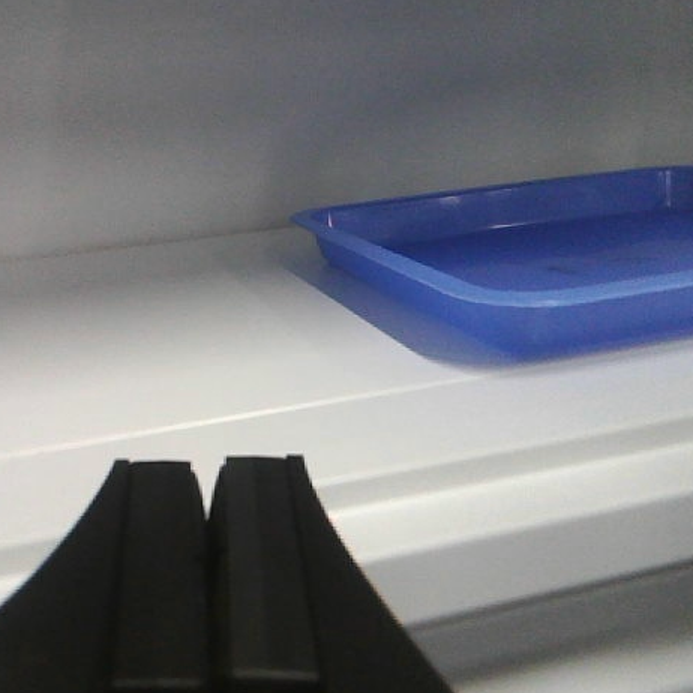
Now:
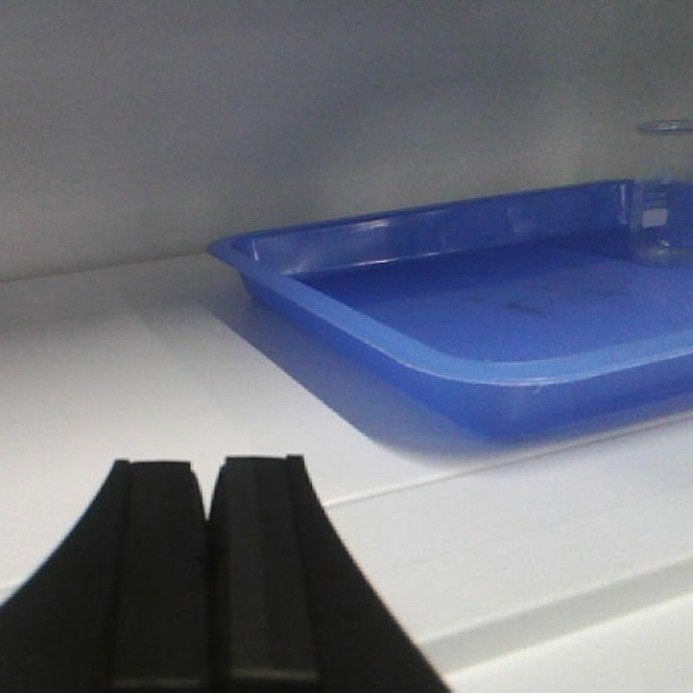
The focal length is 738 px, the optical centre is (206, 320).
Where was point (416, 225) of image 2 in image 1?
[476, 203]
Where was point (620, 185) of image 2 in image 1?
[666, 171]
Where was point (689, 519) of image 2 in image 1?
[655, 404]
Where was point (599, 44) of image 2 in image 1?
[660, 40]
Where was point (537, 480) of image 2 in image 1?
[546, 381]
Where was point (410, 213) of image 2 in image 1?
[470, 192]
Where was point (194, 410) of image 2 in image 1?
[281, 336]
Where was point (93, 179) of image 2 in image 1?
[191, 160]
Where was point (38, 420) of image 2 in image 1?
[160, 341]
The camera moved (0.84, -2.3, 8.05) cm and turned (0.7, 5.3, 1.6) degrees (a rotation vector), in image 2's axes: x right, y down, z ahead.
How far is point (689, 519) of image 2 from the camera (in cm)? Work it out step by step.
In image 1: (655, 404)
Lens distortion: small
Corrected for the turn = (655, 404) rotated by (-0.7, -5.3, -1.6) degrees = (569, 398)
Parallax in y = 398 - 519 = -121 px
Pixels from centre = 398 - 320 = 78 px
Depth = (focal length × move down - pixels from centre × move ahead) / parallax = (738 × (-2.3) - 78 × 8.05) / (-121) = (-1697.4 - 627.9) / (-121) = -2325.3 / (-121) = 19.2 cm
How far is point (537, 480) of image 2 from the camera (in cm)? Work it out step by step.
In image 1: (546, 381)
Lens distortion: small
Corrected for the turn = (546, 381) rotated by (-0.7, -5.3, -1.6) degrees = (468, 379)
Parallax in y = 379 - 480 = -101 px
Pixels from centre = 379 - 320 = 59 px
Depth = (focal length × move down - pixels from centre × move ahead) / parallax = (738 × (-2.3) - 59 × 8.05) / (-101) = (-1697.4 - 474.95) / (-101) = -2172.35 / (-101) = 21.5 cm
